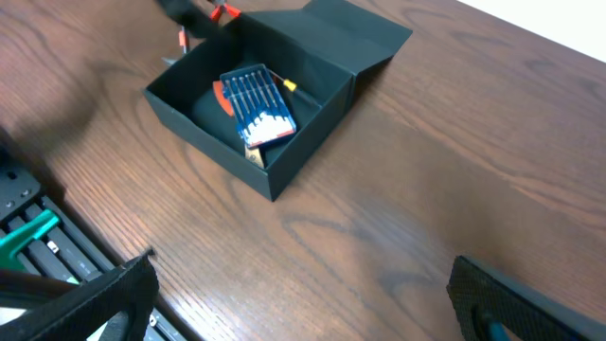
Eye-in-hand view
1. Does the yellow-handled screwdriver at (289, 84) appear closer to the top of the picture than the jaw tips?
yes
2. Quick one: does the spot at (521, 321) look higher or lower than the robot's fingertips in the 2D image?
lower
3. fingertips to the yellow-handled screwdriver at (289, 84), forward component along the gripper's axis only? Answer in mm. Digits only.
402
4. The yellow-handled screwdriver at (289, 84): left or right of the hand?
left
